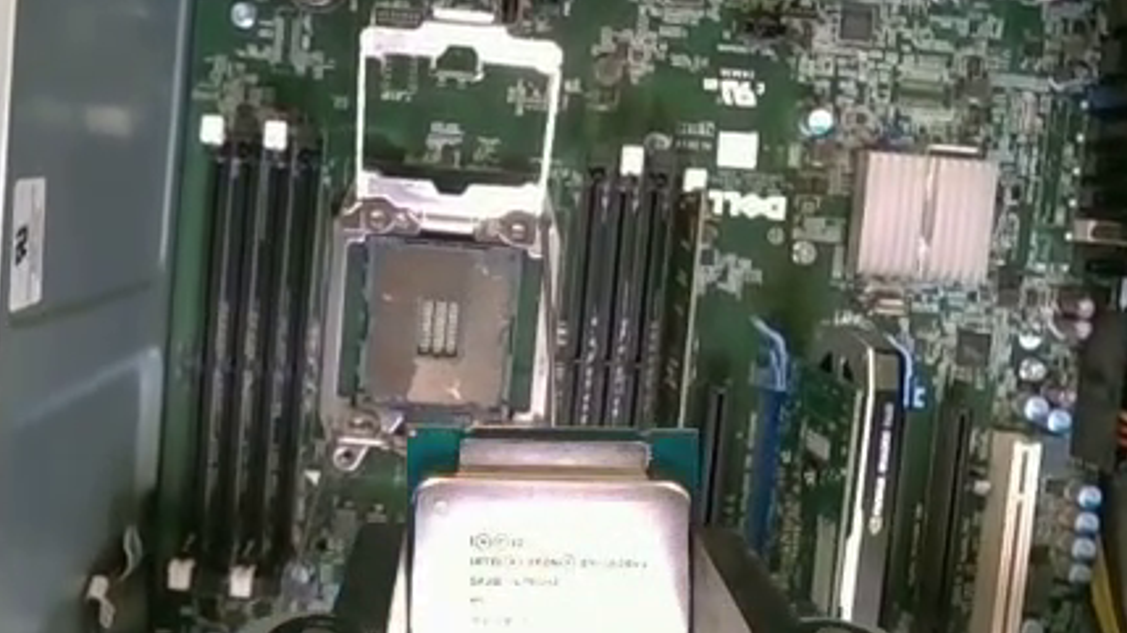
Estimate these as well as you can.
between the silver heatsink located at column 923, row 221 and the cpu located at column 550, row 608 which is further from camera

the silver heatsink

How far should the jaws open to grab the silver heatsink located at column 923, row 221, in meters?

Around 0.048 meters, I'd say.

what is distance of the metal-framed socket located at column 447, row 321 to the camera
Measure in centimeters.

That's 34.8 centimeters.

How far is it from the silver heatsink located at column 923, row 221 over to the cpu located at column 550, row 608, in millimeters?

Roughly 238 millimeters in a straight line.

